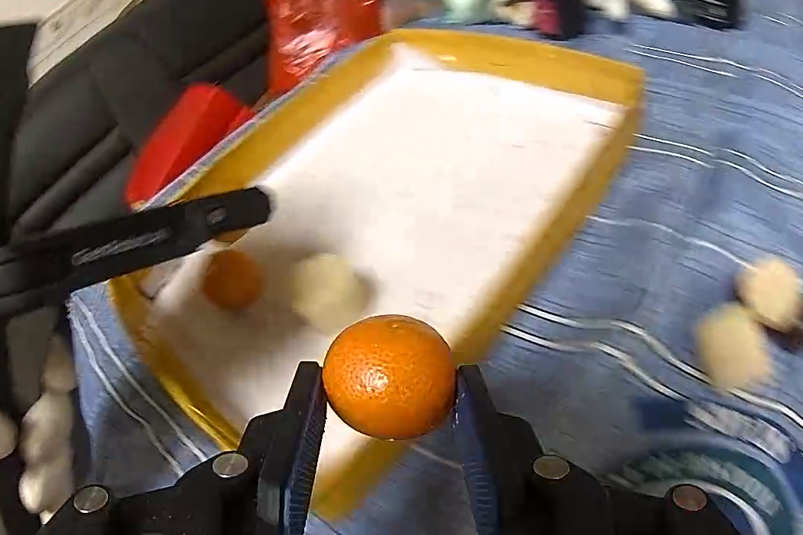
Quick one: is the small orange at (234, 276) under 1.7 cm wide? No.
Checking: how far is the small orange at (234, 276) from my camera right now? 26.6 cm.
